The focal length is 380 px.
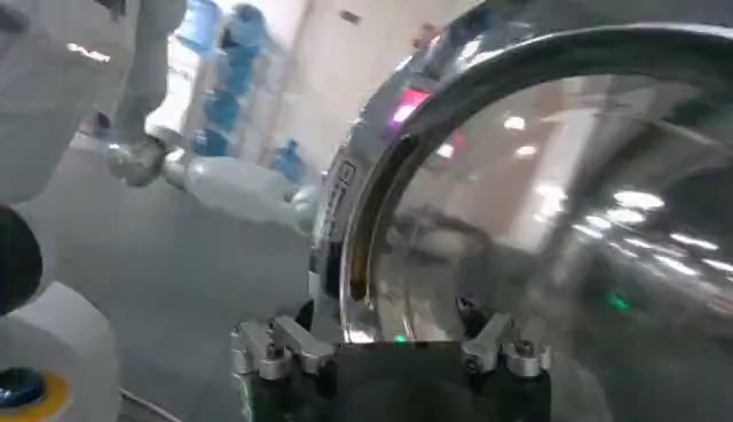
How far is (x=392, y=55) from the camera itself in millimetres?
3225

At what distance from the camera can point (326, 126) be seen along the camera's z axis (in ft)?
10.632

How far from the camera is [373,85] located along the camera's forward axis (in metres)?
3.247
